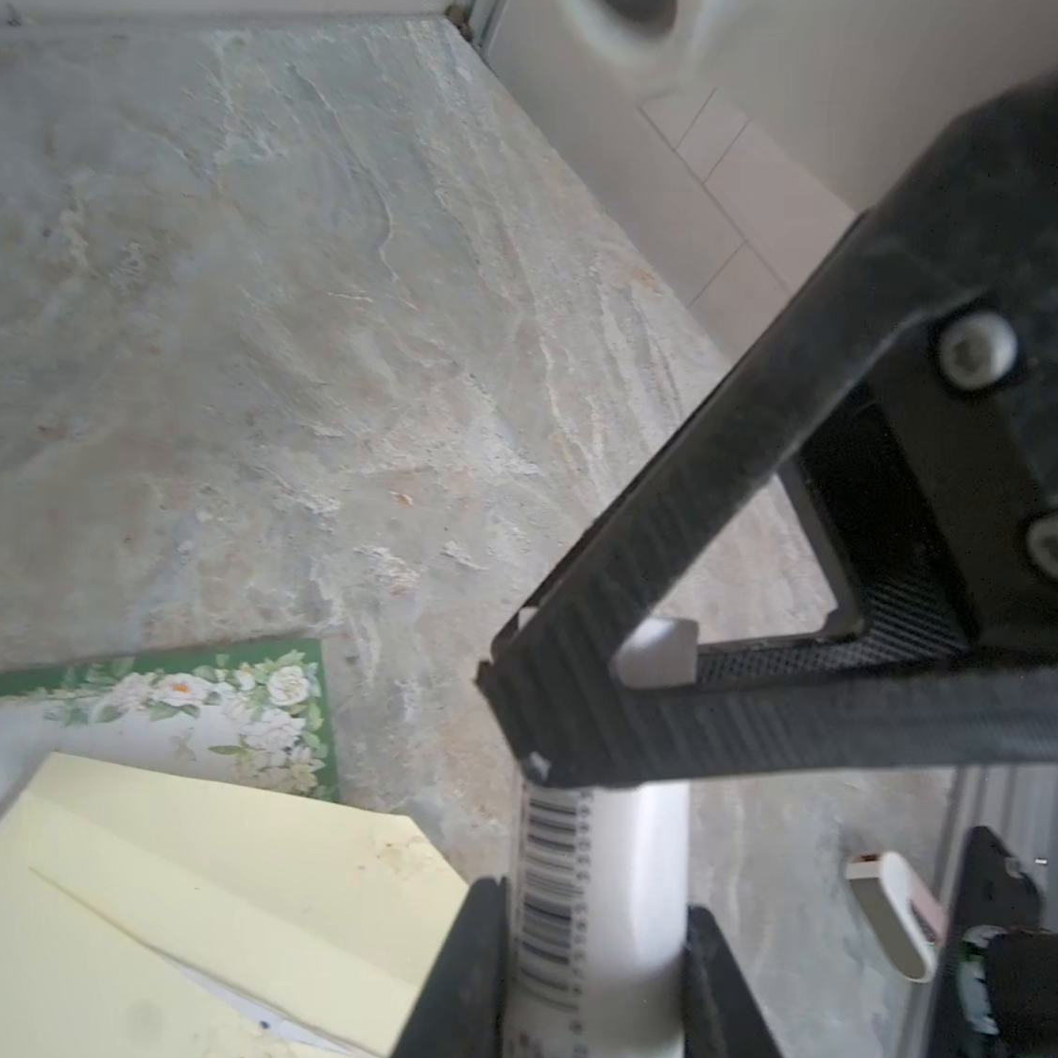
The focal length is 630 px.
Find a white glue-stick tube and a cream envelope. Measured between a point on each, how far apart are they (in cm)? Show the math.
White glue-stick tube: at (593, 1022), depth ≈ 7.4 cm
Cream envelope: at (133, 868), depth ≈ 21.7 cm
Offset across the image ≈ 16.0 cm
Depth offset = 21.7 − 7.4 = 14.3 cm
Distance = √(offset across the image² + depth offset²) = √(16.0² + 14.3²) = 21.5 cm
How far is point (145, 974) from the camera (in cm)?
20.9
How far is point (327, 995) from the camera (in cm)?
23.1
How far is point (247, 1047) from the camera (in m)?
0.215
